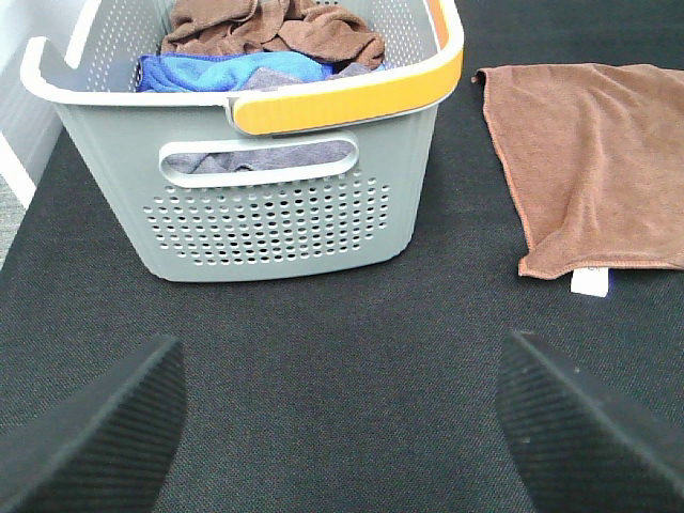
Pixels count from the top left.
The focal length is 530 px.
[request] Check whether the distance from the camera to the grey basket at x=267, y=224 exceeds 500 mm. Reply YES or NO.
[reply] NO.
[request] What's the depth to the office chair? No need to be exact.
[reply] I'd need a view that shows the office chair, and this one doesn't.
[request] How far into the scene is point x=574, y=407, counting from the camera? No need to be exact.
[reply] About 88 mm.
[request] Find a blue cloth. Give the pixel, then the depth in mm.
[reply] x=214, y=73, 490 mm
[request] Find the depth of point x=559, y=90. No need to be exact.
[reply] It's roughly 598 mm from the lens.
